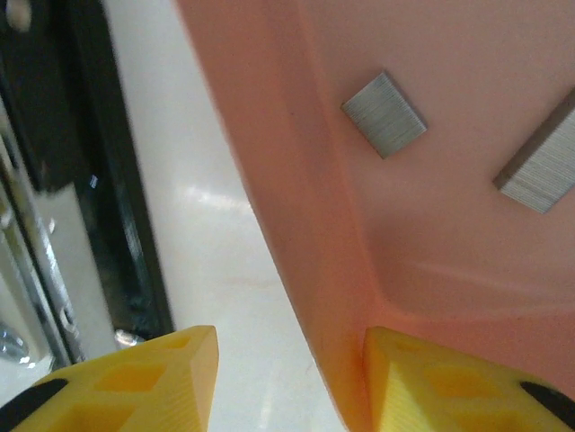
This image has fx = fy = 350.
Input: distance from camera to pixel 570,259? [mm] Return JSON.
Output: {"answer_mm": 90}
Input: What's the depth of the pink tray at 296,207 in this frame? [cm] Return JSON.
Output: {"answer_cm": 7.7}
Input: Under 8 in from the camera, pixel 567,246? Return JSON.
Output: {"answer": true}
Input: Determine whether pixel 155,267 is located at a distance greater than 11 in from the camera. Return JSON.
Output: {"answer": false}
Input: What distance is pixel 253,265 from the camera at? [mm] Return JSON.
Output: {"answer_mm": 122}
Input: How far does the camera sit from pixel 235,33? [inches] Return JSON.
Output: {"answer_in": 2.7}
